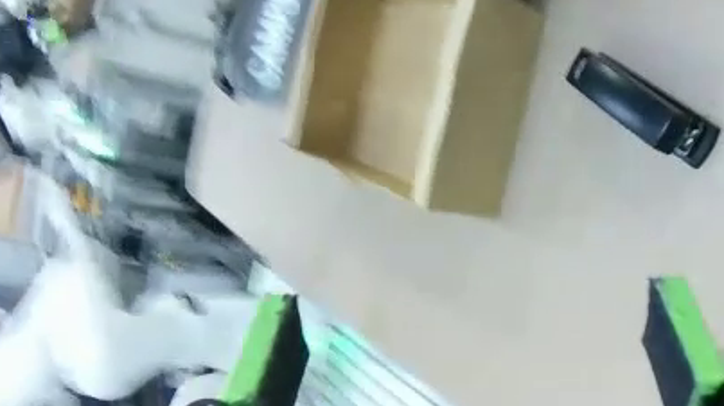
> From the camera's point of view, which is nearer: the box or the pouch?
the box
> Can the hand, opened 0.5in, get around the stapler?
no
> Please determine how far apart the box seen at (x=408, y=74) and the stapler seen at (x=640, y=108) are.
12.3in
